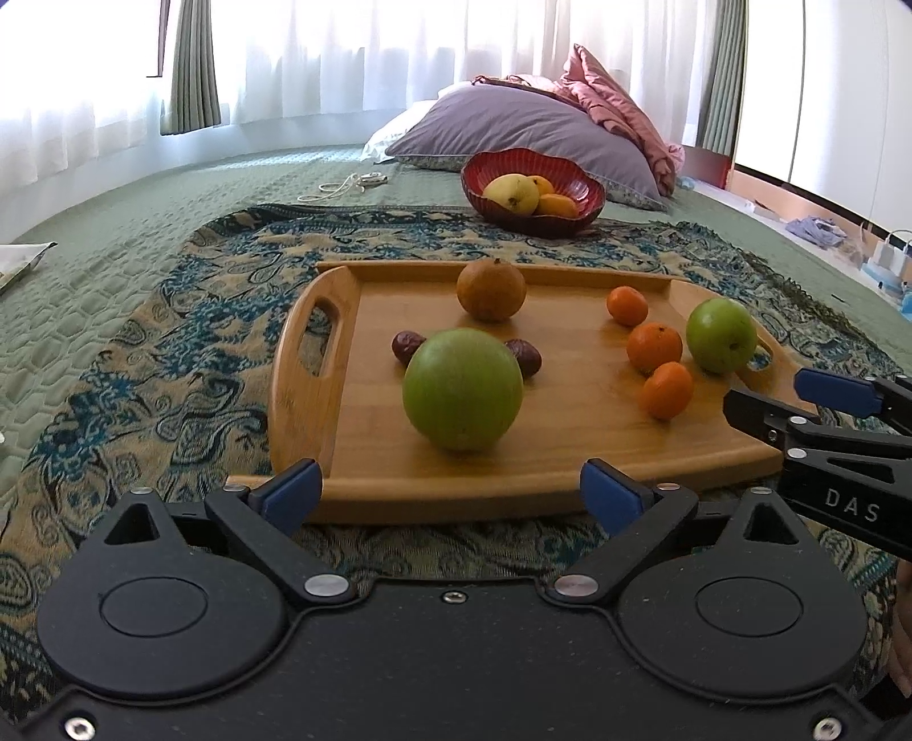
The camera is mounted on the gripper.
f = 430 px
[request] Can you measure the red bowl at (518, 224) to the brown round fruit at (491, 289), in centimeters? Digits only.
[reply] 28.2
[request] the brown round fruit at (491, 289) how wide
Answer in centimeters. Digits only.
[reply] 5.3
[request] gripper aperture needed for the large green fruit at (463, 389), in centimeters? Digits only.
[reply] 5.6
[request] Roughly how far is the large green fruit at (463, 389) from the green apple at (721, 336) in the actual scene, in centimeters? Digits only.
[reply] 20.2
